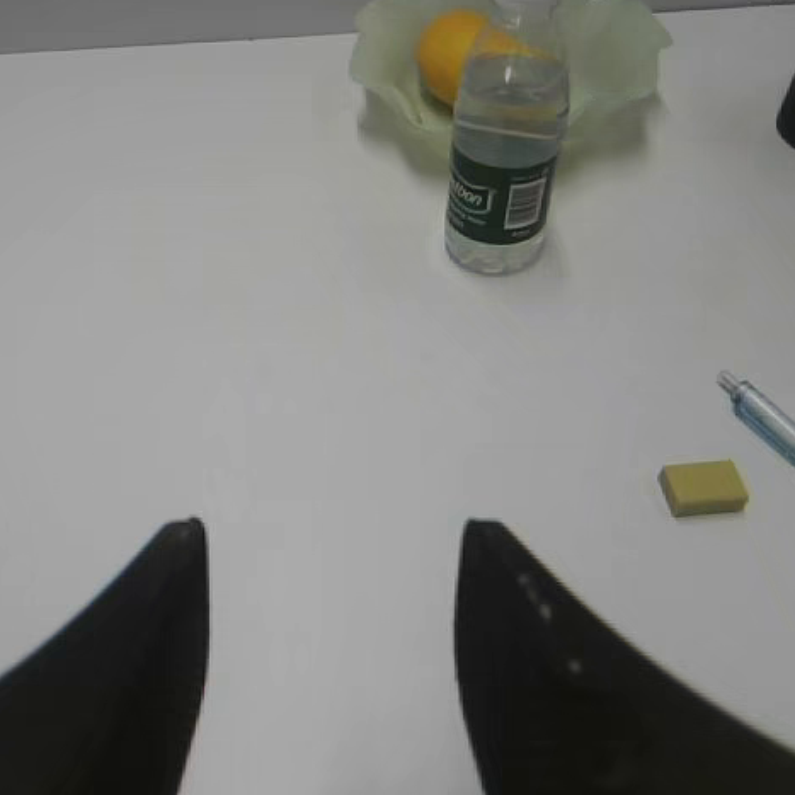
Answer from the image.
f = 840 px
How far apart are the jaw tips and the pen?

358 millimetres

Where does the bottle sit, left or right, with respect to the gripper?

right

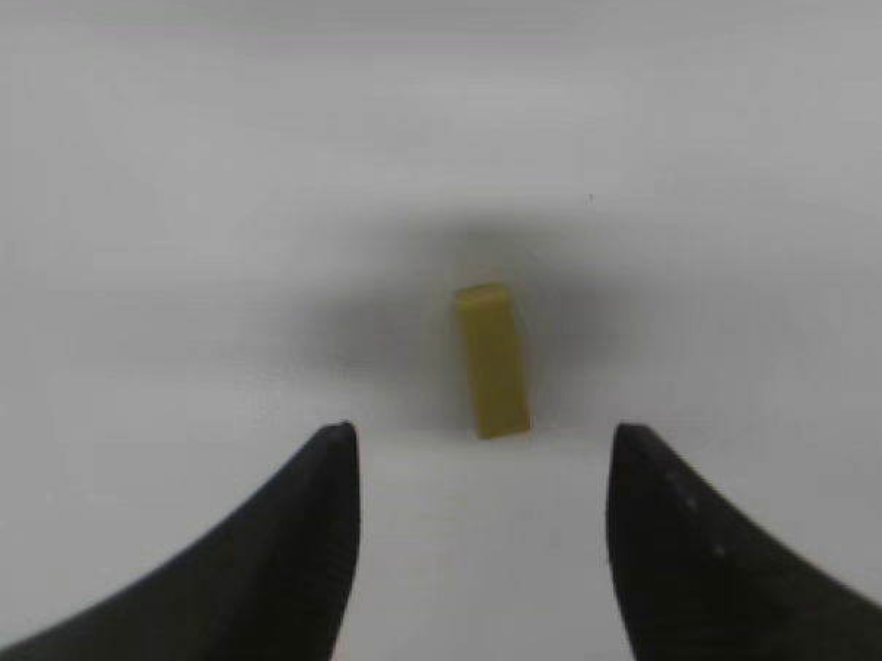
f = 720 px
How far apart are the jaw tips and the eraser?

47 millimetres

